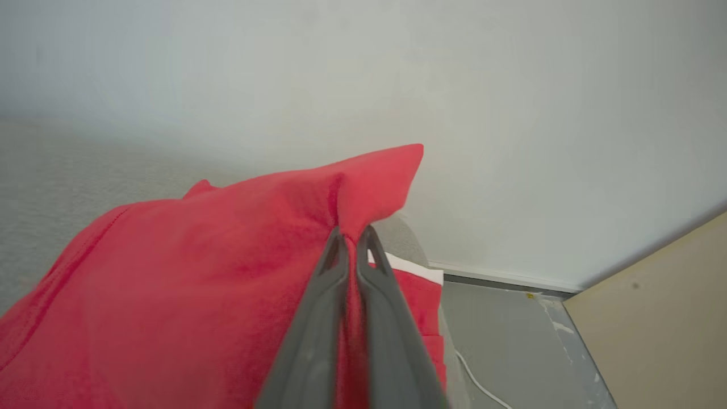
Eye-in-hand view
Give a pixel on a pale wall, and its distance along the optical axis in mm.
Answer: (511,113), 388 mm
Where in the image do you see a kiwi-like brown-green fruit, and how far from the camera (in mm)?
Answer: not in view
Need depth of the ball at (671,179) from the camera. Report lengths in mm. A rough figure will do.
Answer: ball not found
Calculate the distance from pixel (161,66) to pixel (178,38). Report lengths in mm. A rough figure will do.
Answer: 43 mm
